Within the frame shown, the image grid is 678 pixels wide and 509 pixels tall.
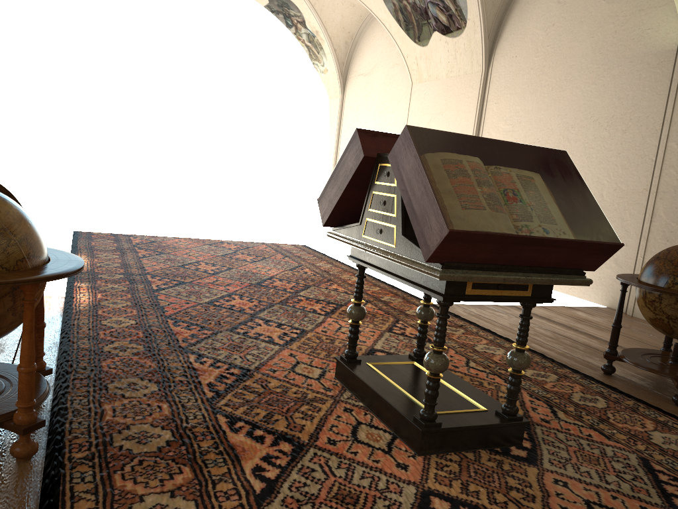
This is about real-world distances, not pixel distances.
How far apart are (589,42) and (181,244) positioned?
26.5 ft

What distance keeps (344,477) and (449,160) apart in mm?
1868

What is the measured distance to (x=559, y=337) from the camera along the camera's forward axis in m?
7.12

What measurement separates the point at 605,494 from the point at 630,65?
26.9 feet

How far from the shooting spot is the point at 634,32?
30.8ft

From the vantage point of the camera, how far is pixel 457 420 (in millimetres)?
3708

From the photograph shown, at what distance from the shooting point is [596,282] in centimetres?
986

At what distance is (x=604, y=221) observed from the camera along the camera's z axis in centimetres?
358

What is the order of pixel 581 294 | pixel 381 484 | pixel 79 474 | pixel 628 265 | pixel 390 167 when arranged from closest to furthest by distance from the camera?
pixel 79 474
pixel 381 484
pixel 390 167
pixel 628 265
pixel 581 294

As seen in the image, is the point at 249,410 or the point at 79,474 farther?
the point at 249,410

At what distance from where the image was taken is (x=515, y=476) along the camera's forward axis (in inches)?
135

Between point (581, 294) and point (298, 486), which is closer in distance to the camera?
point (298, 486)

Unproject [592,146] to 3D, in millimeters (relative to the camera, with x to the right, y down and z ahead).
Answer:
(4340, -2056, 10060)

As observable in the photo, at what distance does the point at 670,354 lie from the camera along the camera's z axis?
5926mm

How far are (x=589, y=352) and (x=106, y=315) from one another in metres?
5.16

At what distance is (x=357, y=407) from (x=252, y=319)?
2309 mm

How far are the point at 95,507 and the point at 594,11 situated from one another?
1078cm

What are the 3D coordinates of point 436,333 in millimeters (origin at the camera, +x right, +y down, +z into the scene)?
(585, 403, 3515)

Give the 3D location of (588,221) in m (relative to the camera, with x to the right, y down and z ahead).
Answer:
(1.50, -0.27, 3.52)

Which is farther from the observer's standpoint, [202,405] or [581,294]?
[581,294]

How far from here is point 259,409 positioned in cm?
395

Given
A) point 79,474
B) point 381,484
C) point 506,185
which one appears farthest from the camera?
point 506,185

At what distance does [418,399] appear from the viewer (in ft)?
13.1
